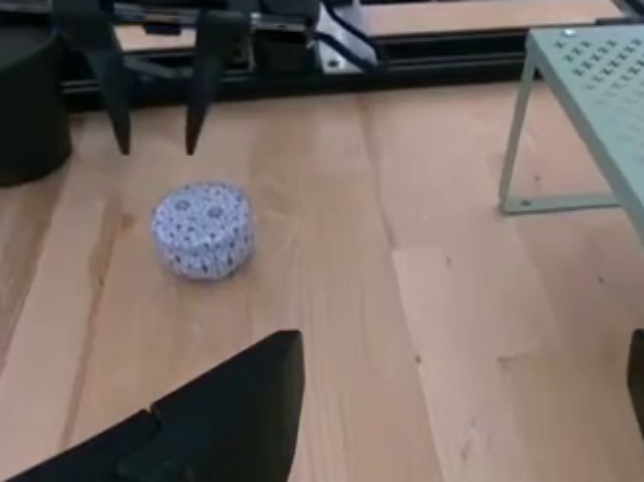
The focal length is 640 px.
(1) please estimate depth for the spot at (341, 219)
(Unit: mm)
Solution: Looks like 460 millimetres.
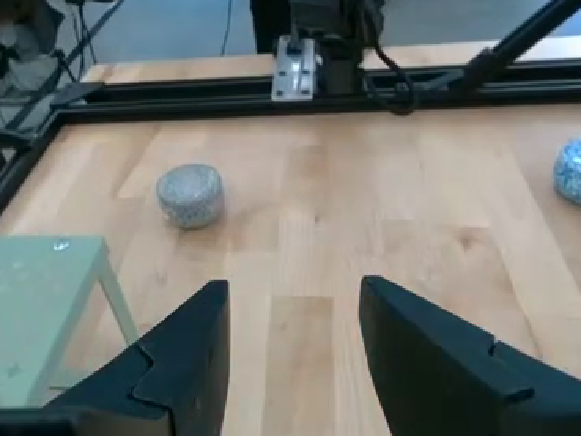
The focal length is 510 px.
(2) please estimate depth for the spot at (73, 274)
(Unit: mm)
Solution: Looks like 260 millimetres.
